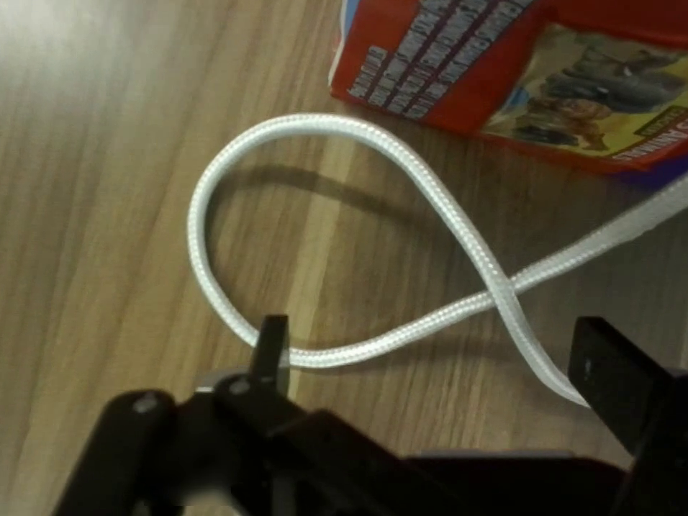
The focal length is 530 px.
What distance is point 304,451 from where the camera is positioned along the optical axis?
0.285 feet

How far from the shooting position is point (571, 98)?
6.14 inches

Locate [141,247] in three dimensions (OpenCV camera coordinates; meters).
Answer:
(-0.071, -0.004, 0.184)

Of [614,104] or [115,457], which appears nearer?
[115,457]

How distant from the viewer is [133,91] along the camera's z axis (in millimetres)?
185

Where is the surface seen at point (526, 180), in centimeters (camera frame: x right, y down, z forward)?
(7.2, -3.1, 21.2)

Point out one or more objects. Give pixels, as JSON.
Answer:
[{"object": "rope", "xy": [403, 336]}]

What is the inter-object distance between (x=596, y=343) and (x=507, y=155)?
0.299 feet

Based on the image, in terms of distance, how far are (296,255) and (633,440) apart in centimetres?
11.7

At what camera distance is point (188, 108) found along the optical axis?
18.9 cm

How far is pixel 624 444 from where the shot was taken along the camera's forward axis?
0.13 meters

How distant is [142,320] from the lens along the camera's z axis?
18.2 centimetres

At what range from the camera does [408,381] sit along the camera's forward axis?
7.79 inches

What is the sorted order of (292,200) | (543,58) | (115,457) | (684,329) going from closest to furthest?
(115,457) → (543,58) → (292,200) → (684,329)

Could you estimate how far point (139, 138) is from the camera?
0.18 meters

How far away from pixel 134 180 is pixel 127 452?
11.6 centimetres

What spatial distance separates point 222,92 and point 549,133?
11.6 cm

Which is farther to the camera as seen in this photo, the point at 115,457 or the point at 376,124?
the point at 376,124
